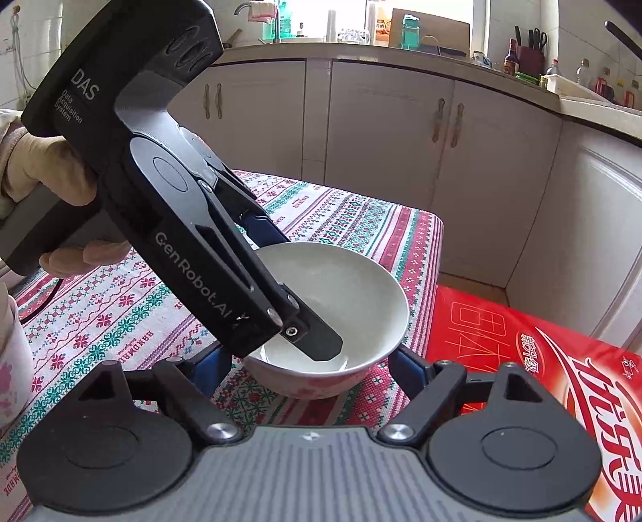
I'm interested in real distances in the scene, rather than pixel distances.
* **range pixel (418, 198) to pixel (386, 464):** 40 in
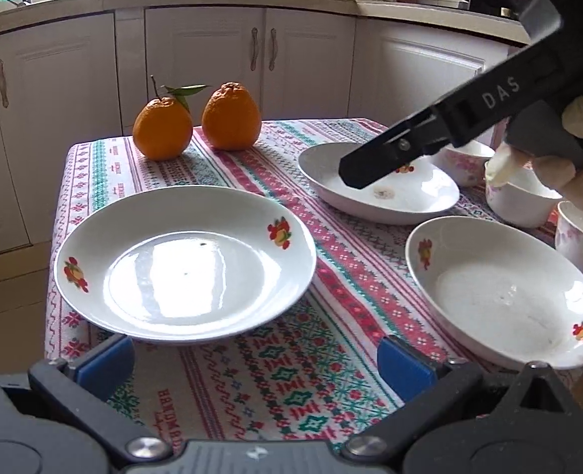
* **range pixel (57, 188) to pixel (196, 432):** 43 in
